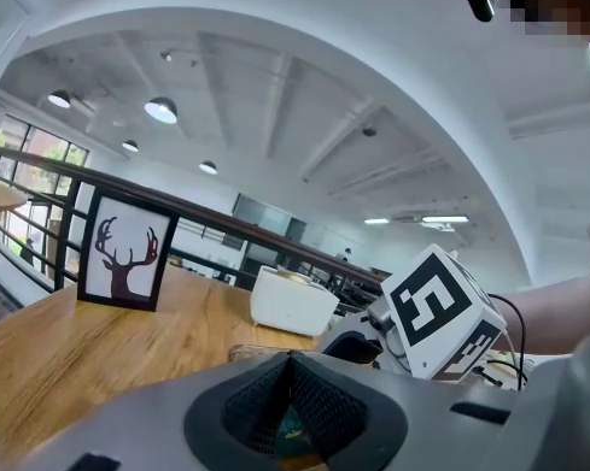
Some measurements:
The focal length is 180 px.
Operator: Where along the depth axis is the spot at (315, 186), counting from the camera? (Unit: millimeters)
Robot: Around 6300 millimeters.
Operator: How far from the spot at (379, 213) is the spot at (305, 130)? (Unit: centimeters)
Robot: Around 344.6 centimeters.
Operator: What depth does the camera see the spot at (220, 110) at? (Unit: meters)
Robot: Around 3.954 meters.
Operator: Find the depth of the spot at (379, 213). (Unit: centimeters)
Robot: Around 577.2 centimeters.
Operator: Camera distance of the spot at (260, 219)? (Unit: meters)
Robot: Around 6.393 meters.
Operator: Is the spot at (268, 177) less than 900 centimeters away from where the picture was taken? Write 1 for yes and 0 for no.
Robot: 1
